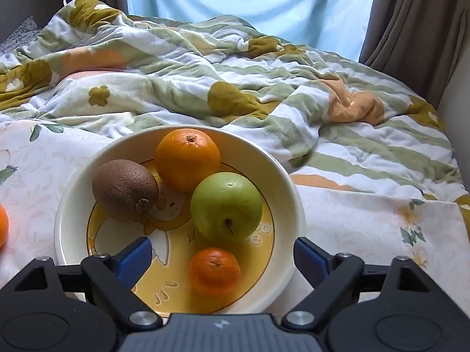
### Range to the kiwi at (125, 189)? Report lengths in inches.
Approx. 7.7 inches

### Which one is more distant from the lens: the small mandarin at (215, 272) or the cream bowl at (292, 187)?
The cream bowl

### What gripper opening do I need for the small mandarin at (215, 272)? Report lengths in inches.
Approx. 1.4 inches

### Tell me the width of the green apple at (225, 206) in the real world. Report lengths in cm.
Approx. 5.3 centimeters

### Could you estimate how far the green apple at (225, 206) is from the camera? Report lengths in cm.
Approx. 18.2 centimeters

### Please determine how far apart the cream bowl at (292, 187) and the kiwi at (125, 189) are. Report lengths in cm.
Approx. 13.4 centimeters

